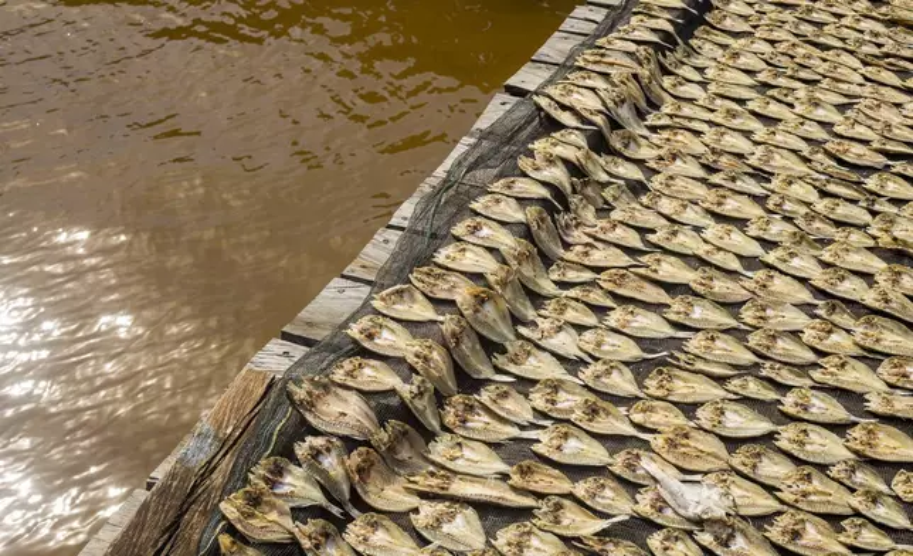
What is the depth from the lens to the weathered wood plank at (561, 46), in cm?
548.4
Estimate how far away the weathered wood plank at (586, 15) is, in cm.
591.8
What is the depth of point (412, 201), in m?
4.18
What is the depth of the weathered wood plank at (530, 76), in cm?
515.6
